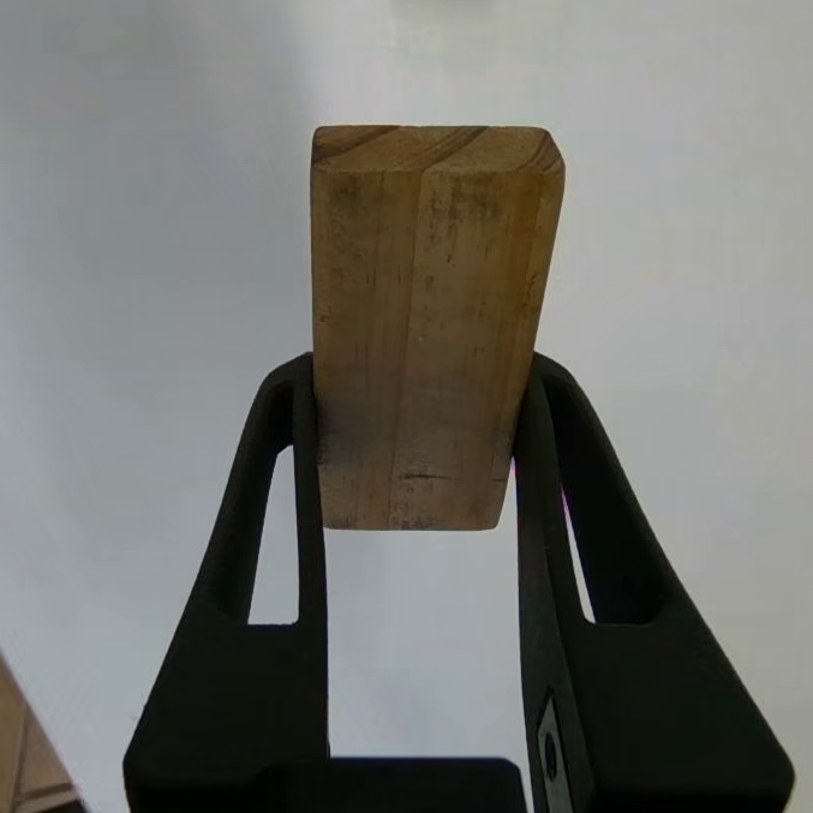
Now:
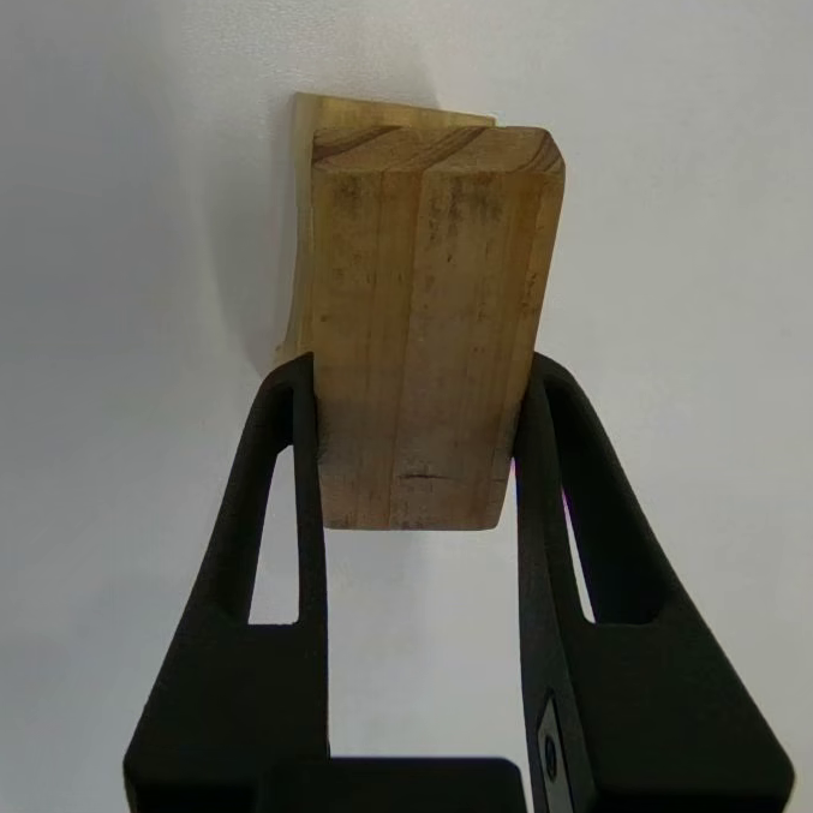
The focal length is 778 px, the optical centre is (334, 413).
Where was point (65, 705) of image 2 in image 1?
[255, 300]
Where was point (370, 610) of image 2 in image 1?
hidden
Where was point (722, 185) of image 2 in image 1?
out of view
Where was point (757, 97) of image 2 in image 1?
out of view
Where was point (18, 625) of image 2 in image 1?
[223, 227]
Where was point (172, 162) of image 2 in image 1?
out of view
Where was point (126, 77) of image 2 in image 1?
out of view
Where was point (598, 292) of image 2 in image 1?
out of view
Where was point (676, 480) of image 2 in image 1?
[725, 122]
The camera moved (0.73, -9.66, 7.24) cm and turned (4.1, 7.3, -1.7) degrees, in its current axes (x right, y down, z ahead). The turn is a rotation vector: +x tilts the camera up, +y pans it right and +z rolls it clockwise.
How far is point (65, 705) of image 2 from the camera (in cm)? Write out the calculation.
Match in image 1: (255, 300)
Lens distortion: small
Corrected for the turn = (255, 300) rotated by (-4.1, -7.3, 1.7) degrees = (157, 351)
Parallax in y = 351 - 705 = -354 px
Pixels from centre = 351 - 413 = -62 px
Depth = (focal length * move down - pixels from centre * move ahead) / parallax = (778 * (-9.66) - (-62) * 7.24) / (-354) = (-7515.48 - (-448.88)) / (-354) = -7066.6 / (-354) = 20.0 cm
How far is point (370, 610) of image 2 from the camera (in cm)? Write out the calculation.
Match in image 1: hidden, so can't triangulate
Depth ~ 20.9 cm
